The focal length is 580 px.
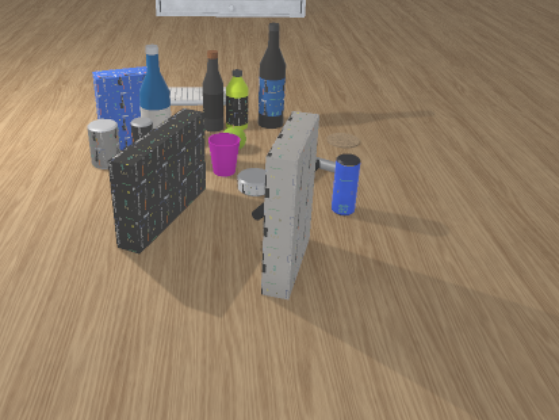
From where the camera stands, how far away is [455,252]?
121.1 cm

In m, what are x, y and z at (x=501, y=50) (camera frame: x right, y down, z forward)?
(0.949, -0.681, 2.470)

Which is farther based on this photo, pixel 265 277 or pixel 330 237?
pixel 330 237

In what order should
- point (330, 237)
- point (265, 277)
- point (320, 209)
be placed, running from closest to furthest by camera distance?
point (265, 277), point (330, 237), point (320, 209)

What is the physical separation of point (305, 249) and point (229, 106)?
0.62 meters

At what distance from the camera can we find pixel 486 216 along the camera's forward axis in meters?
1.34

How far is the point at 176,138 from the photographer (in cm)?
118.3

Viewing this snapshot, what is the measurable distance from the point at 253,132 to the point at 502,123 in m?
0.77

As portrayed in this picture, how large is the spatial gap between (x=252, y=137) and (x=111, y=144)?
41.1 cm

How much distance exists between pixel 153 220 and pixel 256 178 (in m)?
0.30

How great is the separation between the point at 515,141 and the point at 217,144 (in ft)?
2.85

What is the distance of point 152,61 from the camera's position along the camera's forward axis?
4.443ft

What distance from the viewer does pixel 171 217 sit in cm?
124.5

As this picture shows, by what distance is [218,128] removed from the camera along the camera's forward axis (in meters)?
1.66

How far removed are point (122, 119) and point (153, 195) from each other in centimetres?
43.3

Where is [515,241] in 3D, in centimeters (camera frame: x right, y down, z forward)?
(49.7, 6.6, 125.4)

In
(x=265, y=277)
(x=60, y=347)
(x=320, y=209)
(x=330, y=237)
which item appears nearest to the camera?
(x=60, y=347)

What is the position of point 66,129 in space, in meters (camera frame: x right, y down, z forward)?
(-0.616, -0.232, 1.633)

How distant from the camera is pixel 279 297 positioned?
106.4cm

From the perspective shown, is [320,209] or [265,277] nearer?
[265,277]

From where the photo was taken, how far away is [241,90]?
63.46 inches

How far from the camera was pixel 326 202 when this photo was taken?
135.5cm
